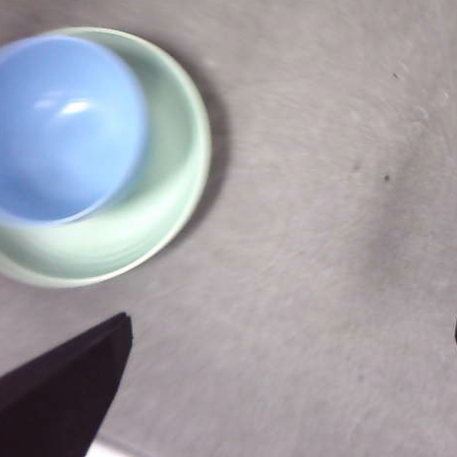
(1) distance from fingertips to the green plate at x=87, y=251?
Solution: 26.4 cm.
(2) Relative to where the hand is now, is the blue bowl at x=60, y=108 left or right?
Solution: Left.
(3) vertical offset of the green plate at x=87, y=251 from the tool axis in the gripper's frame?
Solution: 7.1 cm down.
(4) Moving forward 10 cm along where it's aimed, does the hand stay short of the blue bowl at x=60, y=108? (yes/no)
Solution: Yes.
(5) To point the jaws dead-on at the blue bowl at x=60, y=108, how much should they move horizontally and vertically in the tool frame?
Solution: 18.1 cm left; 2.8 cm up.
